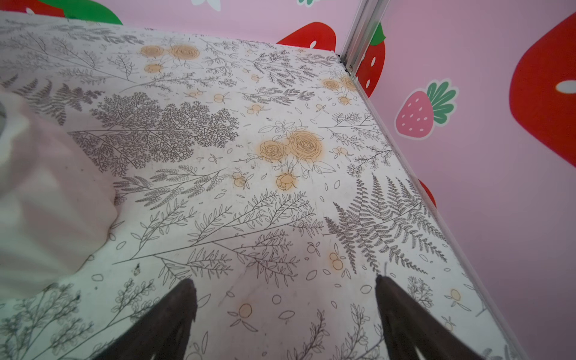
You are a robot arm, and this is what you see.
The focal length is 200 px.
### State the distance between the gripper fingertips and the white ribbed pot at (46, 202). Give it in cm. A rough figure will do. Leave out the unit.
13

